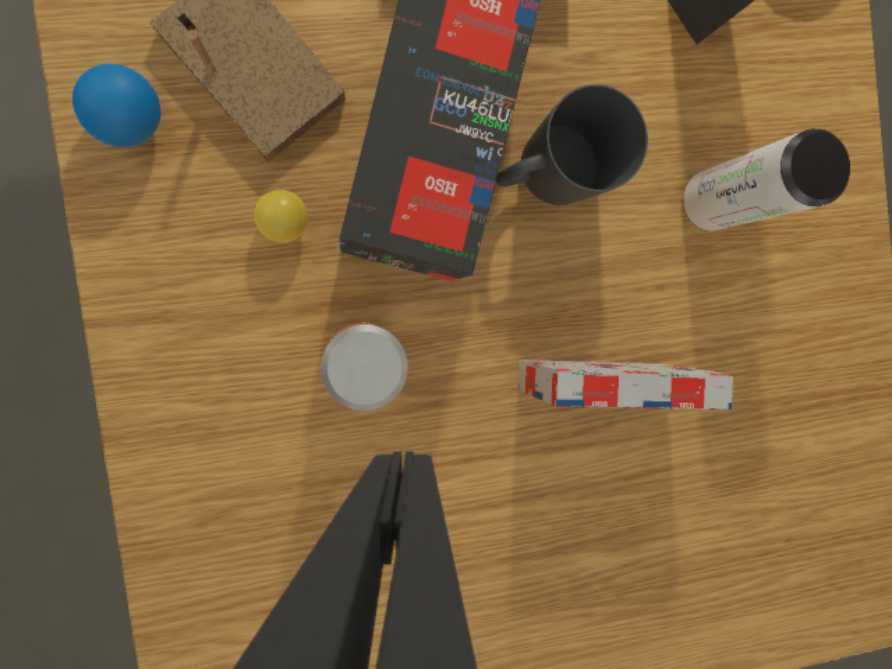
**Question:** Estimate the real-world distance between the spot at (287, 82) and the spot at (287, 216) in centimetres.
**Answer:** 11

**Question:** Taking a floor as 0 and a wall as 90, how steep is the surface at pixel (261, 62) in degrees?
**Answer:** 0

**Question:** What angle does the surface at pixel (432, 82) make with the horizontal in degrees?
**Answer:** 0

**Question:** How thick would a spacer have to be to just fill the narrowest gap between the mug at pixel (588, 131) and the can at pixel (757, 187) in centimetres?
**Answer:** 8

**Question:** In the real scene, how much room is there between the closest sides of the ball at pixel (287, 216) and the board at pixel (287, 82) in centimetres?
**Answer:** 3

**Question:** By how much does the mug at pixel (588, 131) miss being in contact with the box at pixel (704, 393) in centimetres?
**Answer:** 13

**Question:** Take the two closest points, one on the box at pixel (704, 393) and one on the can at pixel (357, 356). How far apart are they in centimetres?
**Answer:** 11

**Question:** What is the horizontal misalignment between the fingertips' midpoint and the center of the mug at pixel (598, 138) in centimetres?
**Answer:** 23

